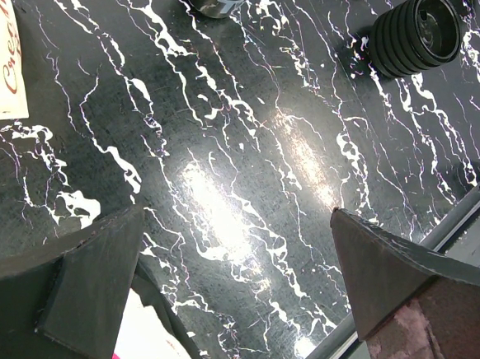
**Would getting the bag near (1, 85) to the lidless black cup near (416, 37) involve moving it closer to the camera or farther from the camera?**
farther

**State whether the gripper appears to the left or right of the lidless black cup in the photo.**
left

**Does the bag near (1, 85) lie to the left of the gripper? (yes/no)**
yes

